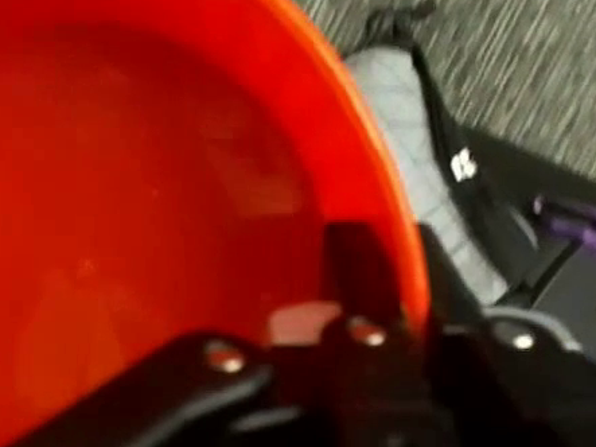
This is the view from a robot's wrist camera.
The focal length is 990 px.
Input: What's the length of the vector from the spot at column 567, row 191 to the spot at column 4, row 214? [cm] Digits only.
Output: 174.7
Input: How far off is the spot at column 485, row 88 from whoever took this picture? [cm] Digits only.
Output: 214.1
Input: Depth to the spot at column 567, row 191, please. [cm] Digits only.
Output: 185.7
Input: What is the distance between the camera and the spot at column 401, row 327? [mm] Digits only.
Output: 132
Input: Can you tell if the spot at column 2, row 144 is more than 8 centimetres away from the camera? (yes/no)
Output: yes
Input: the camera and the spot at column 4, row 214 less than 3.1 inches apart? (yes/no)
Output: no
